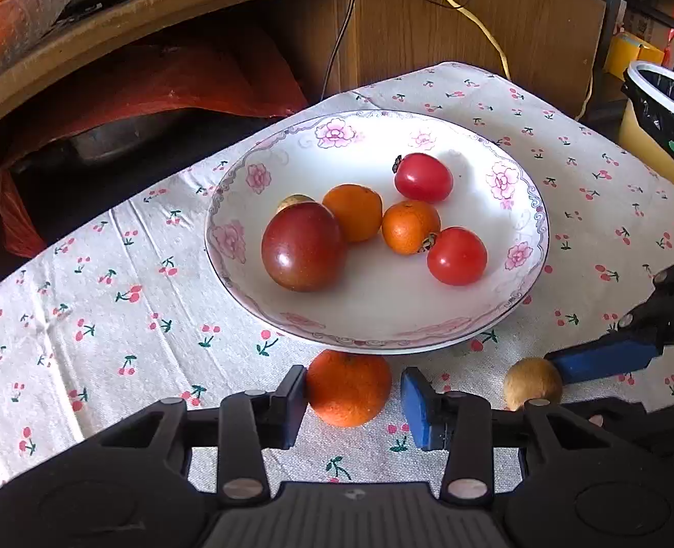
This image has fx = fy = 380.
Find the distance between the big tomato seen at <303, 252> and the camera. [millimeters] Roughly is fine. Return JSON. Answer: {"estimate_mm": 162}
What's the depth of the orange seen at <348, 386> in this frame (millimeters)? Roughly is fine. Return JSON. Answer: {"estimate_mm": 136}
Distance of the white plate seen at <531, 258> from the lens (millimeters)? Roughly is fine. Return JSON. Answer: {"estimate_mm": 164}
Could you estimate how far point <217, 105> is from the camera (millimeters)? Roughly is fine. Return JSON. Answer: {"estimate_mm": 305}
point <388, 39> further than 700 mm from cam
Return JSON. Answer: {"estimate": false}
